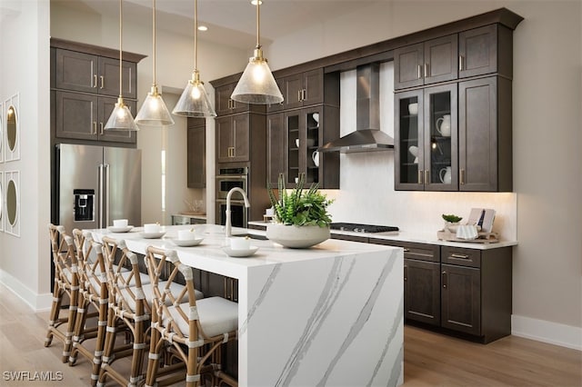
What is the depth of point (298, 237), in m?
2.992
